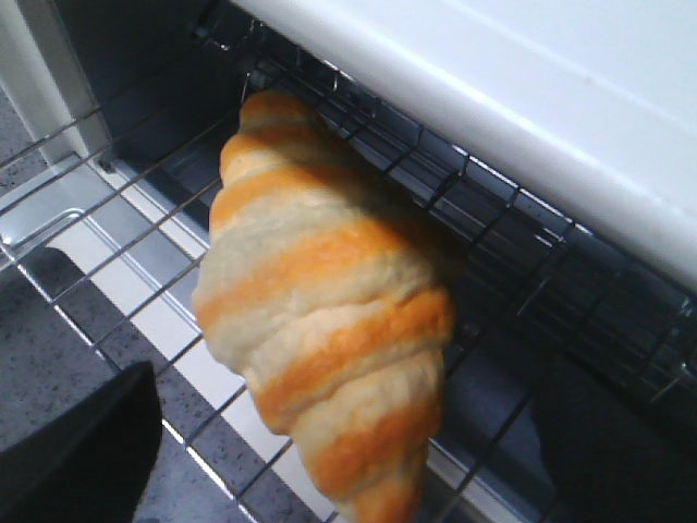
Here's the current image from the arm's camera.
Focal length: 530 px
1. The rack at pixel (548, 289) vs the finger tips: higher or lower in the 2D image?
In the 2D image, the rack at pixel (548, 289) appears higher than the finger tips.
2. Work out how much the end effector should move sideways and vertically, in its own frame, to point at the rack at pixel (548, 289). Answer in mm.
You'd move 92 millimeters to the right and 33 millimeters down.
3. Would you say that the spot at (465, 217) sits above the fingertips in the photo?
Yes.
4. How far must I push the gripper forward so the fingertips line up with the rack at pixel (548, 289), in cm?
Something like 12.7 centimeters.
